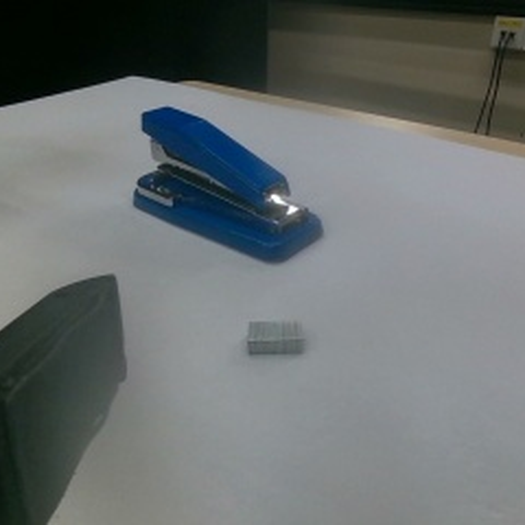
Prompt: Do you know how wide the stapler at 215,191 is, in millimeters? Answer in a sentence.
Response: The stapler at 215,191 measures 58 mm across.

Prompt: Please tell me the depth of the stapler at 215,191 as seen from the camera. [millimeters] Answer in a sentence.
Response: The distance from the camera to the stapler at 215,191 is 289 mm.

